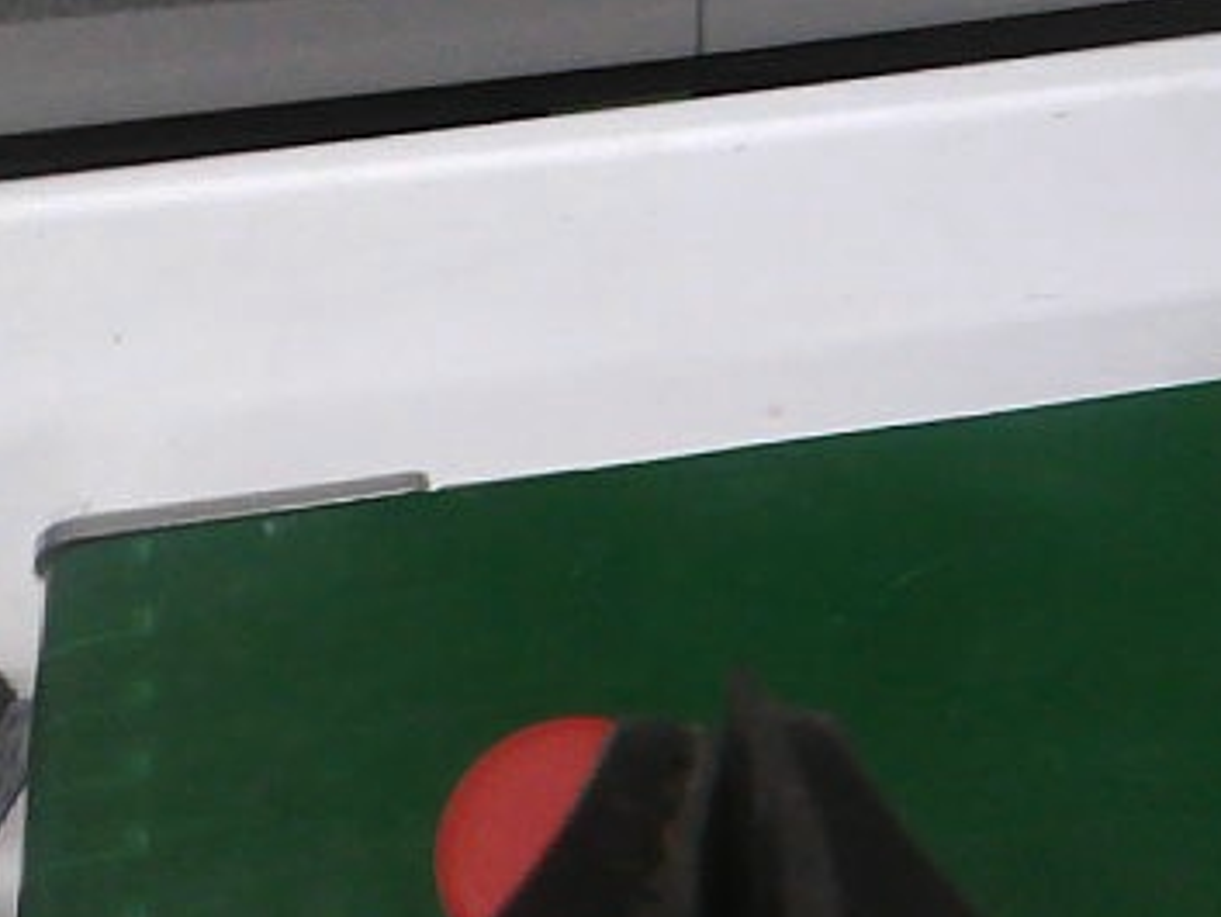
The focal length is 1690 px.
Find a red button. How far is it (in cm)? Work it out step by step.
Location: (517, 794)
Edge pixels: (443, 905), (568, 717)
Size in the image = sqrt((568 - 443)^2 + (905 - 717)^2) = 226 px
Real size: about 3.7 cm
Distance from the camera = focal length * real size / size in the image = 1690 * 3.7 / 226 = 27.7 cm
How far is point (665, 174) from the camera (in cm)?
49.1
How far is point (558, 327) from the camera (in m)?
0.459
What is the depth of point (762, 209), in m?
0.483
